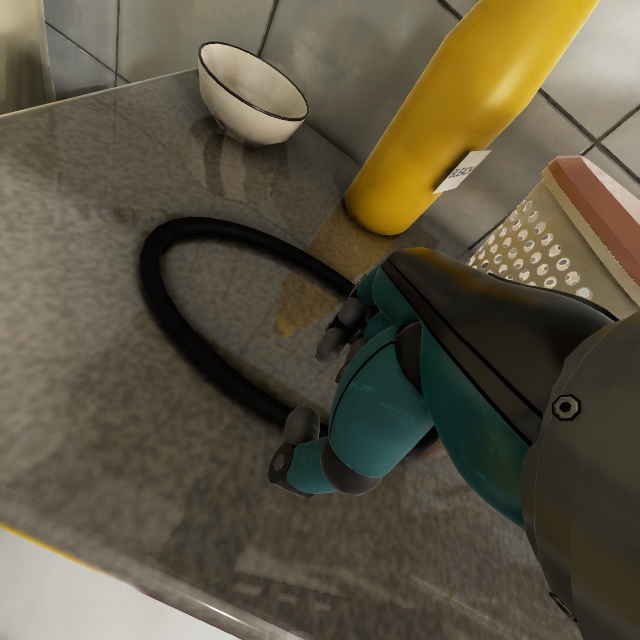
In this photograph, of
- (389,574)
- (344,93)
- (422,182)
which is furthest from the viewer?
(344,93)

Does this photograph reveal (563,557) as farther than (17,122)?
No

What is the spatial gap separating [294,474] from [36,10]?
513 mm

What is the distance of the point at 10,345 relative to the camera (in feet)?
0.534

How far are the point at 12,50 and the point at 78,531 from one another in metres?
0.413

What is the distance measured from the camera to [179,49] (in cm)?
45.4

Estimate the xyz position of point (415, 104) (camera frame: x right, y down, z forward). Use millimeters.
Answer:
(85, -191, 293)

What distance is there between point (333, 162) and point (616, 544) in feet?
1.514

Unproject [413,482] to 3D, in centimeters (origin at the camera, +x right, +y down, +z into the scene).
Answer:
(6.6, 11.6, 23.5)

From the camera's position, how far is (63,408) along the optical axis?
16.0 centimetres

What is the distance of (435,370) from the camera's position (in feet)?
0.239

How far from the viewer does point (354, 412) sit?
0.095 meters

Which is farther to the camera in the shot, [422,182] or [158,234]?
[422,182]

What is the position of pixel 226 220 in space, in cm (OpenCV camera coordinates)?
(-8.0, -8.5, 28.2)

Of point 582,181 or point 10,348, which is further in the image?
point 582,181

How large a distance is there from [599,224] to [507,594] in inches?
10.71

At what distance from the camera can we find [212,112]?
323mm

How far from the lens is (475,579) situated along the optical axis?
8.62 inches

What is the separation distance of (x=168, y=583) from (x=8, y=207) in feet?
0.740

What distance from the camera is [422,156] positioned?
309 millimetres

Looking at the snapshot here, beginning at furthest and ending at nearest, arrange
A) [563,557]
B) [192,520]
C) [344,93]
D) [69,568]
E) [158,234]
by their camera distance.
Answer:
[69,568] > [344,93] > [158,234] > [192,520] > [563,557]

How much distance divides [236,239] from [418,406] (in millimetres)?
230

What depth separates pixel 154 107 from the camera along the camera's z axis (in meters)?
0.314
